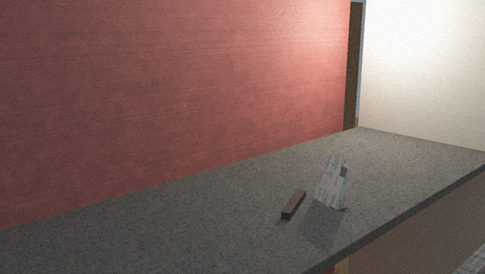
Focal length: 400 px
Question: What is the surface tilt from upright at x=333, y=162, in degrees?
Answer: 18 degrees

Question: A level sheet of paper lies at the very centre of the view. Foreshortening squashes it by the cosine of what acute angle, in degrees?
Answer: 74 degrees

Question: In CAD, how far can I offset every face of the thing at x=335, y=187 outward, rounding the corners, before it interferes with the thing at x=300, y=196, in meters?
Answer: 0.024 metres

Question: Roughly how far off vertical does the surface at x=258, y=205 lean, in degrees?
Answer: 90 degrees

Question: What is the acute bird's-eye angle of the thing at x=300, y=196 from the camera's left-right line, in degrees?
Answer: 67 degrees

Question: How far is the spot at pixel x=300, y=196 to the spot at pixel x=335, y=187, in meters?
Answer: 0.099 metres

